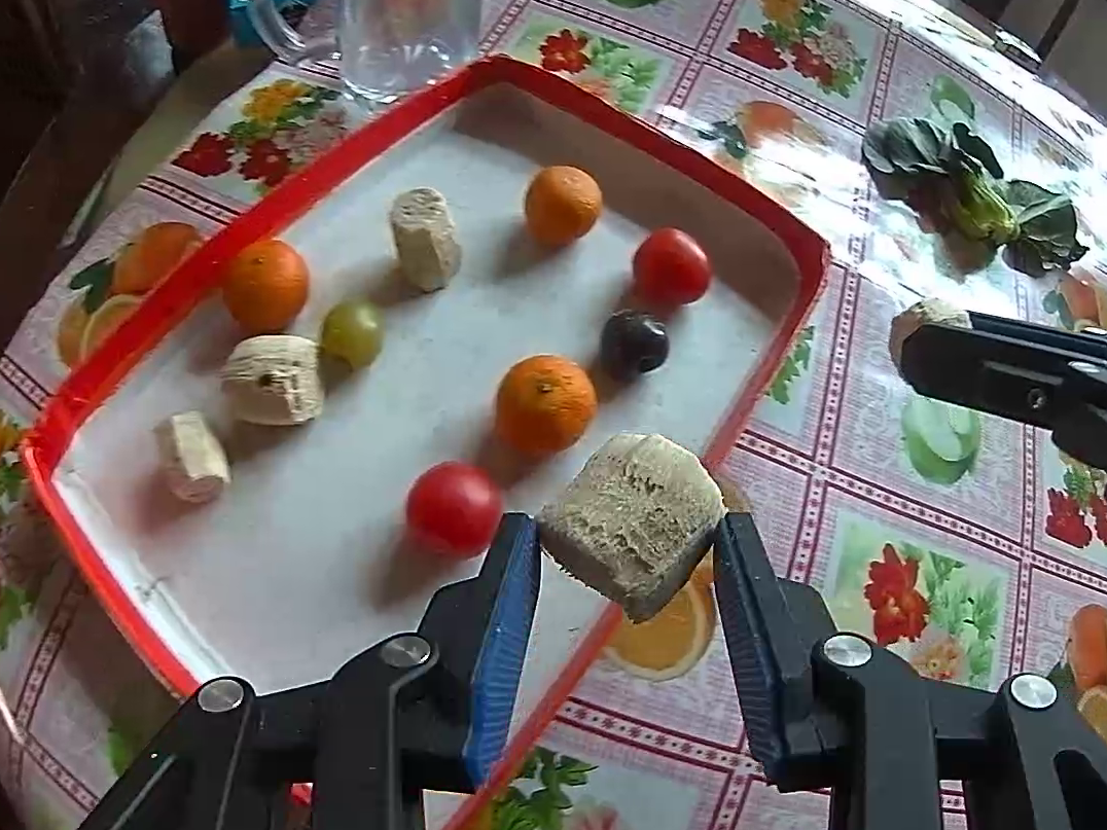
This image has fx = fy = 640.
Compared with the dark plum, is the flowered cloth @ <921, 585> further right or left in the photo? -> right
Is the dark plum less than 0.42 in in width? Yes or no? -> no
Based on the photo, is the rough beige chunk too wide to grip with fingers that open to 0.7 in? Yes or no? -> yes
